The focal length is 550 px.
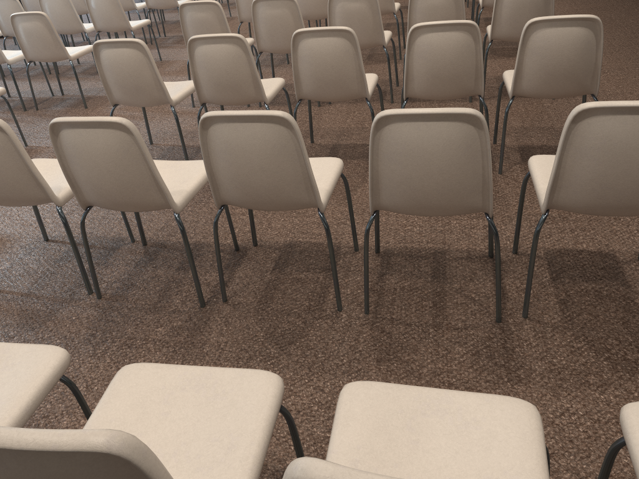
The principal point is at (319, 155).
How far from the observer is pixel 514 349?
195 centimetres

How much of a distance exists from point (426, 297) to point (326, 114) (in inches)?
87.8

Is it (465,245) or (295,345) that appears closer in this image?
(295,345)

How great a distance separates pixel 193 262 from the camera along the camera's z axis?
225cm

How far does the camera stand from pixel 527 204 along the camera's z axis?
9.22 feet

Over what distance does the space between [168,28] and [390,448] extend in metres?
7.72

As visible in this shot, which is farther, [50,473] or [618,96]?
[618,96]

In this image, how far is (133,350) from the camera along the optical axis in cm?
214

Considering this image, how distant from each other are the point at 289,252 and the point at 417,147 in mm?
1101

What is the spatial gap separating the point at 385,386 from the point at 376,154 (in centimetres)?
79

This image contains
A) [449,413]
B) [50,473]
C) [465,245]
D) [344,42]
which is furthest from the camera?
[344,42]

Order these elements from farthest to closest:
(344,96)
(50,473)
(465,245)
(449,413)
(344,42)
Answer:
(344,96)
(344,42)
(465,245)
(449,413)
(50,473)

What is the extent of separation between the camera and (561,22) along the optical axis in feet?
8.69

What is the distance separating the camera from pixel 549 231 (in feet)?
8.47

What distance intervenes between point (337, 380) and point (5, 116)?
4.41 m

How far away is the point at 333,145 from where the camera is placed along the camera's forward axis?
371 cm

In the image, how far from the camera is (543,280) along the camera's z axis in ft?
7.45

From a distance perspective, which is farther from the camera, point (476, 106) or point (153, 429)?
point (476, 106)

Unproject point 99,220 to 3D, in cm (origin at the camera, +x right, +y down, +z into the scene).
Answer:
(-124, 37, 309)

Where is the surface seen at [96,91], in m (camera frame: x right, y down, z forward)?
(-2.21, -0.63, 5.42)

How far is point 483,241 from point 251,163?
1.24m

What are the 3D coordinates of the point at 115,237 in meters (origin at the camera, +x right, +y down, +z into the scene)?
(-1.09, 0.44, 2.91)

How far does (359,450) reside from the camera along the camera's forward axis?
1149mm
